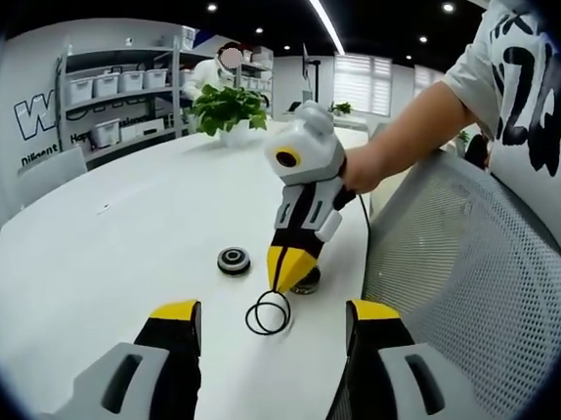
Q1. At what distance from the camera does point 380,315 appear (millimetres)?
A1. roughly 81 millimetres

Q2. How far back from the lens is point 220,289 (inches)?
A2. roughly 9.3 inches

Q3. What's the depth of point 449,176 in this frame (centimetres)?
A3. roughly 21.5 centimetres

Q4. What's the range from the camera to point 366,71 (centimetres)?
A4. roughly 423.1 centimetres

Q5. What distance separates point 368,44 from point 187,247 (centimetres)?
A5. roughly 579.4 centimetres

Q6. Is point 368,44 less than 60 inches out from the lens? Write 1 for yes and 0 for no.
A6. 0

